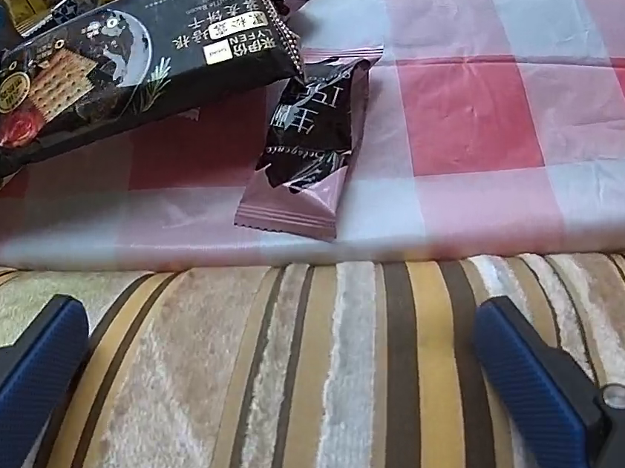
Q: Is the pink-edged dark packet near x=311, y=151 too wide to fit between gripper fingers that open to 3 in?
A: No
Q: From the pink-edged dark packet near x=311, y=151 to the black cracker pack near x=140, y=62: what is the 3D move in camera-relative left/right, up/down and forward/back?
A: 2.4 in left, 1.3 in up and 0.0 in back
